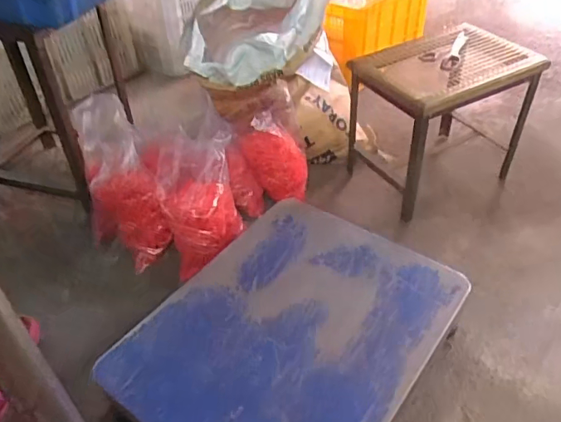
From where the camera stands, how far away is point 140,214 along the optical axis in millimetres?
995

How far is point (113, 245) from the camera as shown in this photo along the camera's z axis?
39.99 inches

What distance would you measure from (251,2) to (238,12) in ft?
0.162

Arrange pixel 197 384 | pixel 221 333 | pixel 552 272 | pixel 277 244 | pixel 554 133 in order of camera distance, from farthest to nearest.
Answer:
pixel 554 133 > pixel 552 272 > pixel 277 244 > pixel 221 333 > pixel 197 384

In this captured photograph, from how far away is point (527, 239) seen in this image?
103.8cm

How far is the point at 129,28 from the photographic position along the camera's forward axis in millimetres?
1477

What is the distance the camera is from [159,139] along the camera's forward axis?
3.282 feet

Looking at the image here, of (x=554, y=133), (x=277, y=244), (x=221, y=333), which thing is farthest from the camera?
(x=554, y=133)

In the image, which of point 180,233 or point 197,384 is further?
point 180,233

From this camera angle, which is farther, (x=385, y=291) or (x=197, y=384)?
(x=385, y=291)

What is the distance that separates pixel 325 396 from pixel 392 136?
824 mm

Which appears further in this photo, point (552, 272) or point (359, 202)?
point (359, 202)

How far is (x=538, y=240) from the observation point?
1.040 m

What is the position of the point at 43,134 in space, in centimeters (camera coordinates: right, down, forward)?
(-63.2, -20.5, 132.5)

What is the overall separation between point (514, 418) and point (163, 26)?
1.322m

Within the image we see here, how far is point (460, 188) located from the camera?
1249 mm

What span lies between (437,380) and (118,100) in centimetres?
86.4

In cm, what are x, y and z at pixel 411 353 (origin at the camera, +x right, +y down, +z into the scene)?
(19.6, 21.4, 74.5)

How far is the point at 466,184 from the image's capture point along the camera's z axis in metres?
1.248

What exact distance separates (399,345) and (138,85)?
127.3cm

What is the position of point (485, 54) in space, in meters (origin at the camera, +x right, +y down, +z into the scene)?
(0.437, -0.334, 1.059)

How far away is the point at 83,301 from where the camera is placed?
2.801 feet

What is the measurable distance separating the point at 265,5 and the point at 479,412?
3.047 ft
